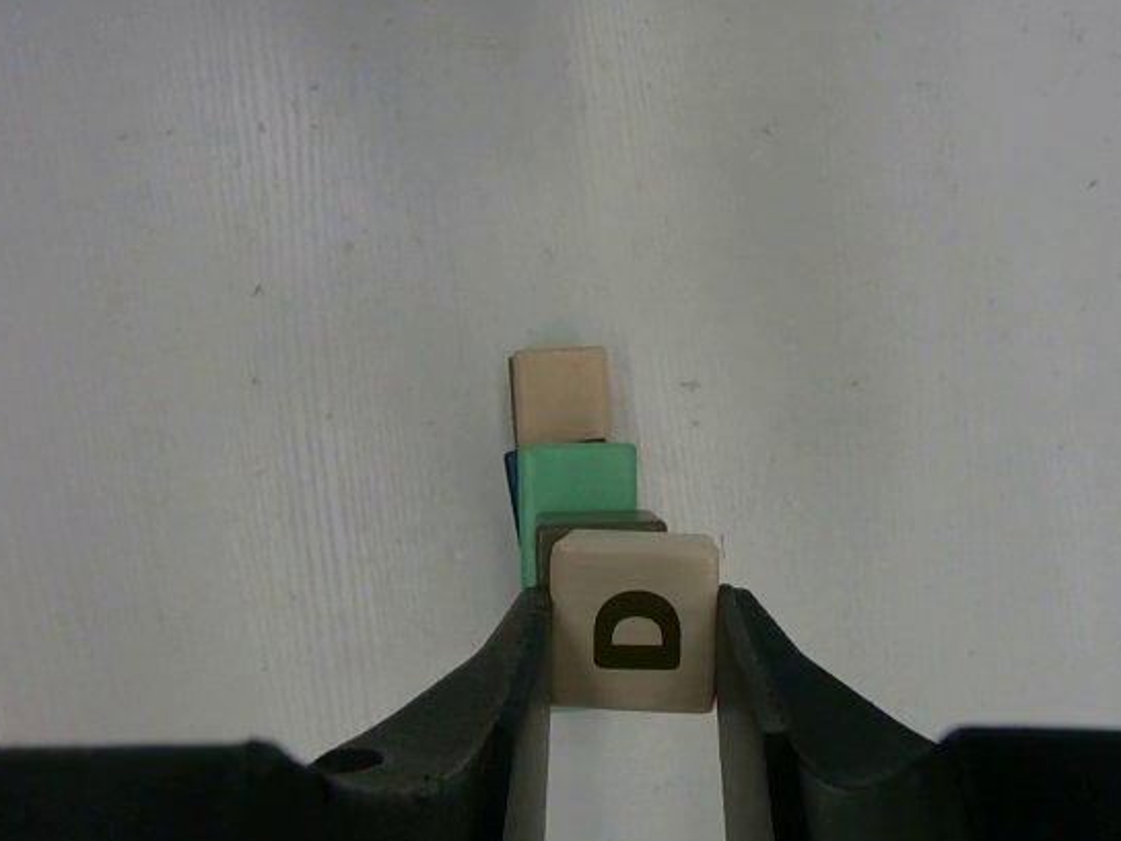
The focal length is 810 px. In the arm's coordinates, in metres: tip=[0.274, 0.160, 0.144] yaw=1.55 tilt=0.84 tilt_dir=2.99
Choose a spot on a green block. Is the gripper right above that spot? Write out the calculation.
Green block: at (582, 475)
Going straight down, the gripper lands at: (643, 586)
Error right in the image: about -0.008 m
Error up in the image: about 0.019 m
Image right, in the arm's axes = (cos(yaw), sin(yaw)) = (cos(1.55), sin(1.55)) = (0.021, 1.000)
Image up, in the arm's axes = (-sin(yaw), cos(yaw)) = (-1.000, 0.021)
Move = error right * image right + error up * image up = -0.008 * (0.021, 1.000) + 0.019 * (-1.000, 0.021) = (-0.019, -0.008) m
New position = tip + move = (0.274, 0.160) + (-0.019, -0.008) = (0.255, 0.152) m
Distance to move = sqrt((-0.019)^2 + (-0.008)^2) = 0.021 m
Lined up (within 0.02 m)? 0.021 >= 0.02, so no
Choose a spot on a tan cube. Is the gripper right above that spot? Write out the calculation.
Tan cube: at (631, 590)
Going straight down, the gripper lands at: (643, 586)
Error right in the image: about -0.003 m
Error up in the image: about 0.001 m
Image right, in the arm's axes = (cos(yaw), sin(yaw)) = (cos(1.55), sin(1.55)) = (0.021, 1.000)
Image up, in the arm's axes = (-sin(yaw), cos(yaw)) = (-1.000, 0.021)
Move = error right * image right + error up * image up = -0.003 * (0.021, 1.000) + 0.001 * (-1.000, 0.021) = (-0.001, -0.003) m
New position = tip + move = (0.274, 0.160) + (-0.001, -0.003) = (0.273, 0.157) m
Distance to move = sqrt((-0.001)^2 + (-0.003)^2) = 0.003 m
Lined up (within 0.02 m)? 0.003 < 0.02, so yes
